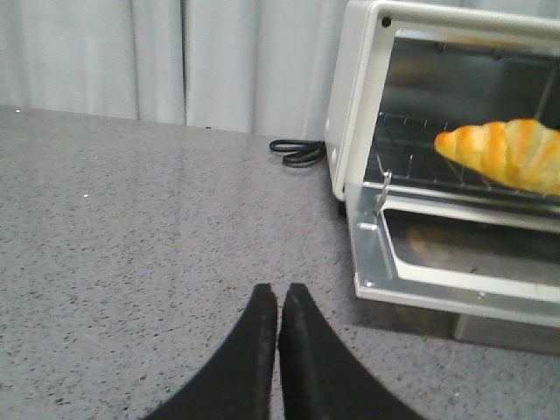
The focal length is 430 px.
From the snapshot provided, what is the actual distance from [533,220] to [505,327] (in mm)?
154

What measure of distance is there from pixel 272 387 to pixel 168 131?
58.9 centimetres

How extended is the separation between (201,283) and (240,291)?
3.0 centimetres

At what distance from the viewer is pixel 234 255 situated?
35.9 cm

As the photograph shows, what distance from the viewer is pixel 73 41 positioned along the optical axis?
0.630 meters

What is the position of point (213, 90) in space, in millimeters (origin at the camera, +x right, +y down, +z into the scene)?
(-102, -155, 656)

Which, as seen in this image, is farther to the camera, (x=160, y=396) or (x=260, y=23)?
(x=260, y=23)

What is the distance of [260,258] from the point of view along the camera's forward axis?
361 mm

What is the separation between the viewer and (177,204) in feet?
1.422

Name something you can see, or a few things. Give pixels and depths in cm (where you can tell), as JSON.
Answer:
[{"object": "coiled black cord", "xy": [296, 153]}, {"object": "curtain", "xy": [131, 57], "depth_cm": 63.9}]

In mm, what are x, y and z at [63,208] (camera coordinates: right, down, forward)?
(-199, 15, 398)

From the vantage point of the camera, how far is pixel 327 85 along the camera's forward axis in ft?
2.111

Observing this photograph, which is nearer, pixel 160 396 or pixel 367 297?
pixel 160 396

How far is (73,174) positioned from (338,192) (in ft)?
0.930

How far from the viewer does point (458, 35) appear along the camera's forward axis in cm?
36.3

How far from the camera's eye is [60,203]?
1.339 feet

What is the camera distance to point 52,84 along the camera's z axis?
2.151 ft

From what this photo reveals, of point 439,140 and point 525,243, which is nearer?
point 439,140
